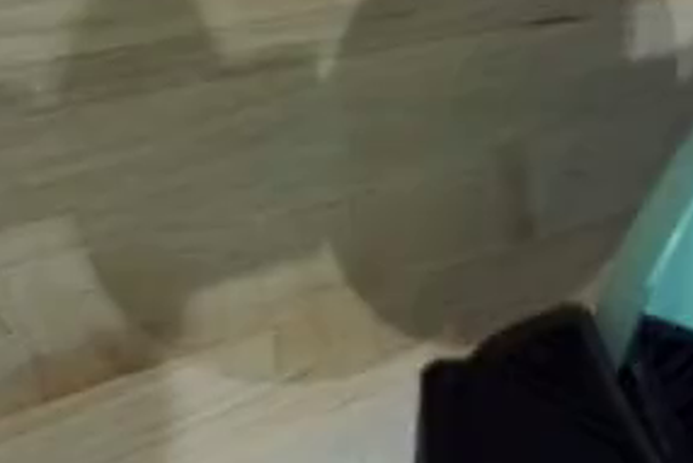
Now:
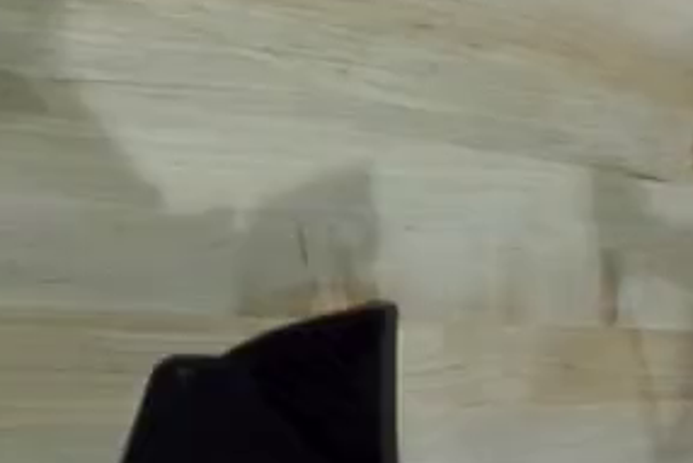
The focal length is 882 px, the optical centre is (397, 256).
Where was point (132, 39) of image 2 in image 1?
out of view
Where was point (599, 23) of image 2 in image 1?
out of view
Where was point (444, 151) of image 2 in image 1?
[206, 94]
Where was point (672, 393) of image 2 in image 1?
hidden
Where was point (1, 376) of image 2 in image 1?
out of view
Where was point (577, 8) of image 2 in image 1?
out of view
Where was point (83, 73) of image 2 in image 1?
out of view
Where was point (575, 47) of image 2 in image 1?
out of view
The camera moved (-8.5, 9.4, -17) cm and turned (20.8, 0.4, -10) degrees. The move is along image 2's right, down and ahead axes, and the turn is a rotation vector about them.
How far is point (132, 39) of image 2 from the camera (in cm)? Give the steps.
Match in image 1: out of view, so can't triangulate
Depth ≈ 36.5 cm
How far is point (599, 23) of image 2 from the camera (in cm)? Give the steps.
Match in image 1: out of view, so can't triangulate
Depth ≈ 49.2 cm
